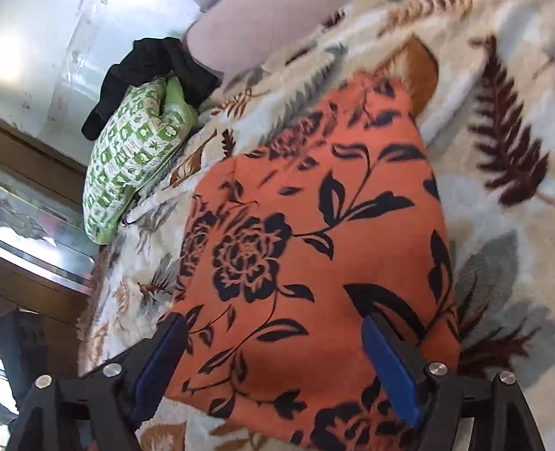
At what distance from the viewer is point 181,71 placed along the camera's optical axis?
581 millimetres

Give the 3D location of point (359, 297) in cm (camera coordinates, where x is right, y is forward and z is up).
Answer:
(4.2, 12.9, -3.7)

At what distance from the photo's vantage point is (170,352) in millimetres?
91

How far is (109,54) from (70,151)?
607mm

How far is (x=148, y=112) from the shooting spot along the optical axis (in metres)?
0.54

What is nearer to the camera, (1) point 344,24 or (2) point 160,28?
(1) point 344,24

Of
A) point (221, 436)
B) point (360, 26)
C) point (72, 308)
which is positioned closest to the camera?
point (221, 436)

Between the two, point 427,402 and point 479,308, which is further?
point 479,308

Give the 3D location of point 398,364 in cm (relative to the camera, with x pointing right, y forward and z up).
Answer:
(4.2, 7.6, -4.7)

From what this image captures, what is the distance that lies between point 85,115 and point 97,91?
0.16 metres

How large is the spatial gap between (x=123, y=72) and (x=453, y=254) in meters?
0.85

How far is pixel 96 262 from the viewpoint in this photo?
77.0 cm

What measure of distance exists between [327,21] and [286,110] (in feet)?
0.89

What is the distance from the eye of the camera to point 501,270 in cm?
11.9

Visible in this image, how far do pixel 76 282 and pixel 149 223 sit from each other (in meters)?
0.75

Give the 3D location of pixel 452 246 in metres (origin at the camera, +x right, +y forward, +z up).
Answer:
(0.115, 0.148, -0.013)

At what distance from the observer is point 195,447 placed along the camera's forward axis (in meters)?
0.22

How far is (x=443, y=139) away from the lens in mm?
187

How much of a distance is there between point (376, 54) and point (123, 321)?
646 millimetres

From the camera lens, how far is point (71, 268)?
0.93 meters

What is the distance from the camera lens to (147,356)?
7.7cm

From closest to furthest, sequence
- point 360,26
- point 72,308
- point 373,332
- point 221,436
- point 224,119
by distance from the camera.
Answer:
point 373,332 < point 221,436 < point 360,26 < point 224,119 < point 72,308
